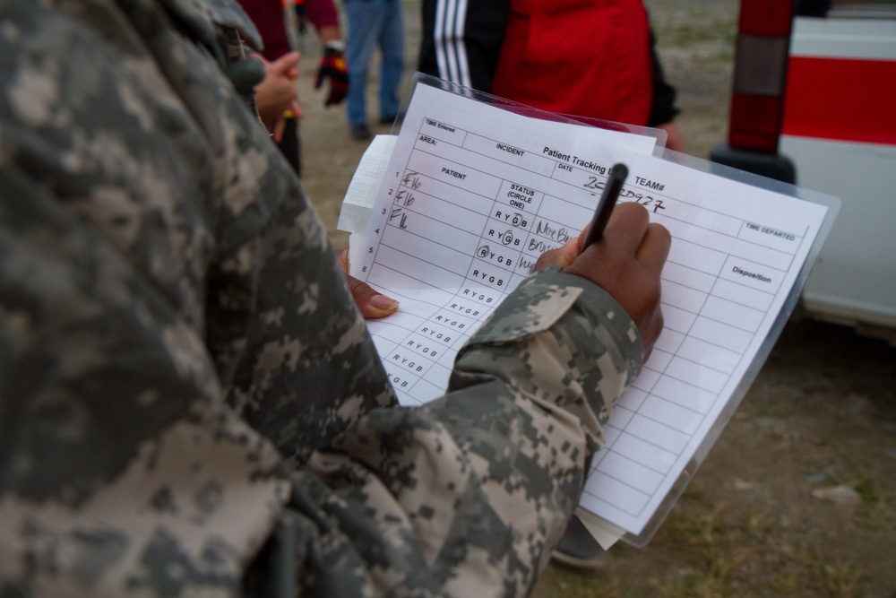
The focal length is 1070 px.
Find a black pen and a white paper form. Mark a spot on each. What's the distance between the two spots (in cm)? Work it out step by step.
Black pen: pixel (605, 205), depth ≈ 68.5 cm
White paper form: pixel (535, 207), depth ≈ 80.7 cm
Gap across the image ≈ 3.6 cm
Depth gap = 80.7 − 68.5 = 12.2 cm
Total distance = √(gap across the image² + depth gap²) = √(3.6² + 12.2²) = 12.7 cm
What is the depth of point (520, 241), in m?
0.81
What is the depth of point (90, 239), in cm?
48.1
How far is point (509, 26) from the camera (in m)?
1.15
